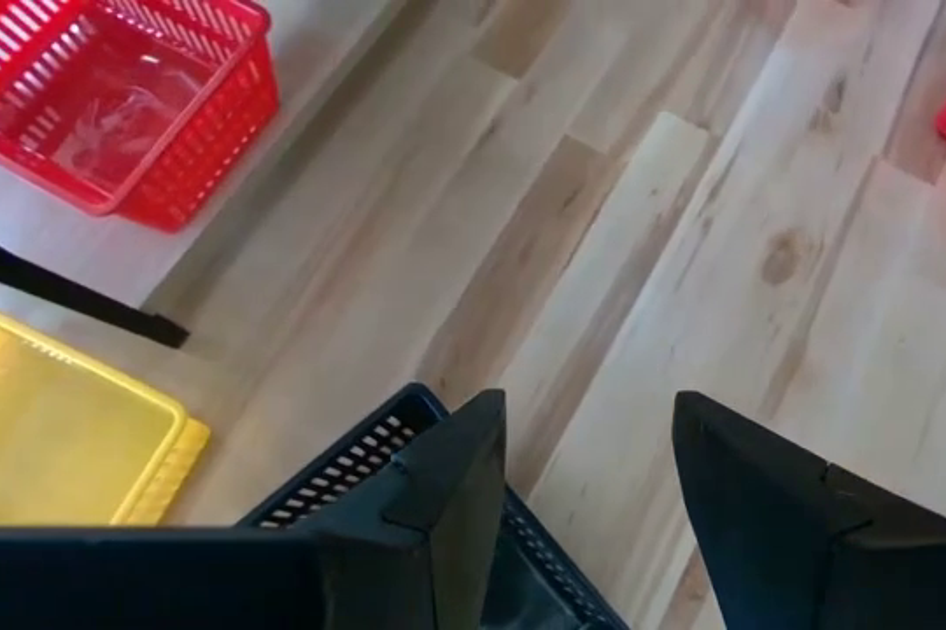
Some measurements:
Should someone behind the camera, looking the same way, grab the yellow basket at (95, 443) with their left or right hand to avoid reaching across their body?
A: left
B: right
A
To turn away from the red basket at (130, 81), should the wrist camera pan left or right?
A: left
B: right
B
